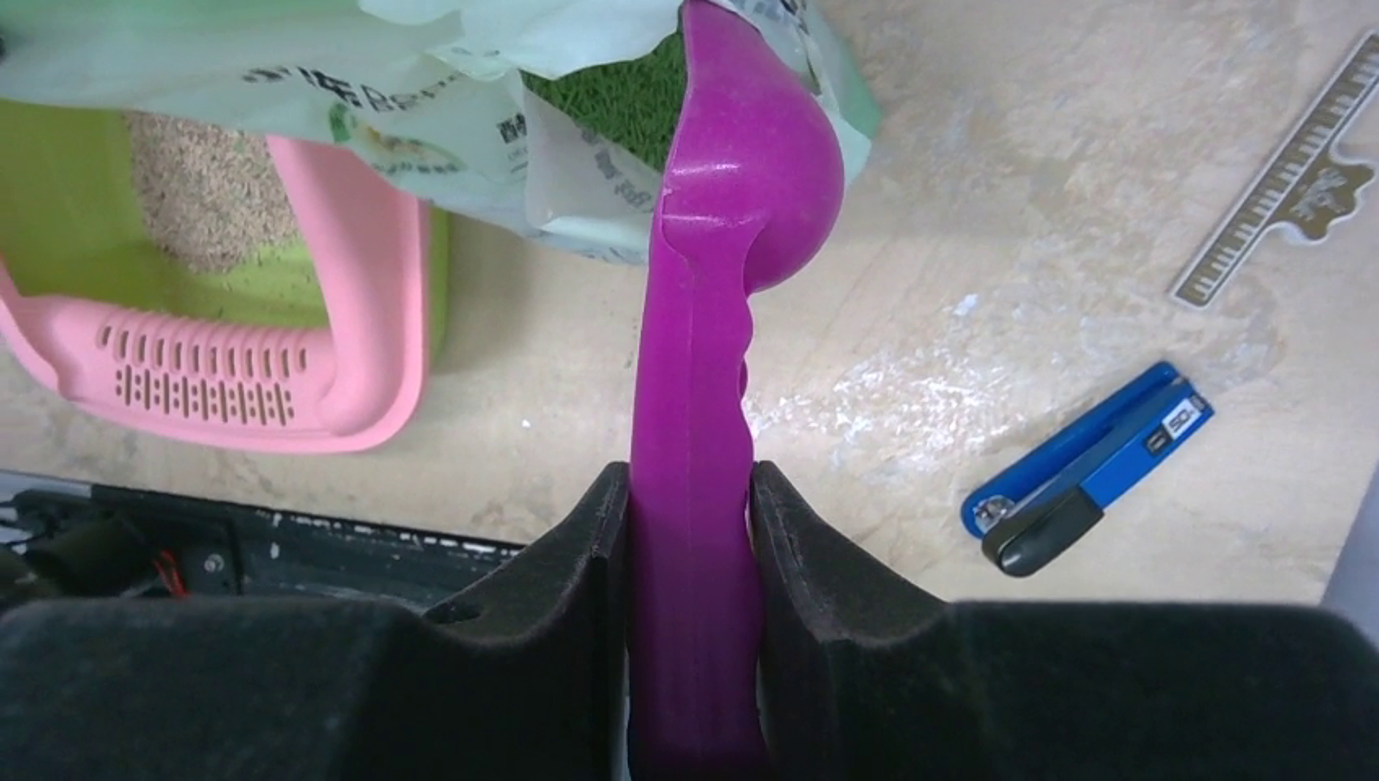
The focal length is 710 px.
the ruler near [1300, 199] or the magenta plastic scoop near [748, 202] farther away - the ruler
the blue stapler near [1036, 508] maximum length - 5.6 in
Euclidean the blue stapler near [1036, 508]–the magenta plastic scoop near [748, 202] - 12.6 in
